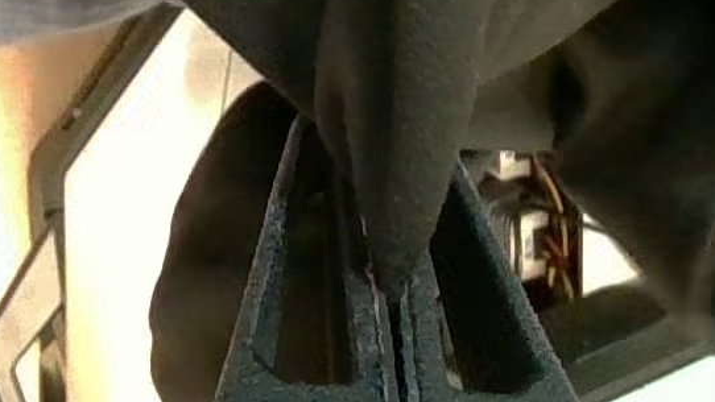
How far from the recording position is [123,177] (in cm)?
49.6

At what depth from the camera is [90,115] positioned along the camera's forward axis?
488mm

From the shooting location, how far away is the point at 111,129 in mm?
485

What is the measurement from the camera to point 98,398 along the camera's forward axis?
0.558 metres

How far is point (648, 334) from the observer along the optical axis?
351 millimetres

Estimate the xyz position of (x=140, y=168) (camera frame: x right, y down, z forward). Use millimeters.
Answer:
(-128, -20, 496)

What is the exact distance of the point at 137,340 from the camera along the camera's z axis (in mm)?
541

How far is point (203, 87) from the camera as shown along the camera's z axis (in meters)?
0.488

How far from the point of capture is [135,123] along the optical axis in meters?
0.486

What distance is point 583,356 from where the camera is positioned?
0.342 meters
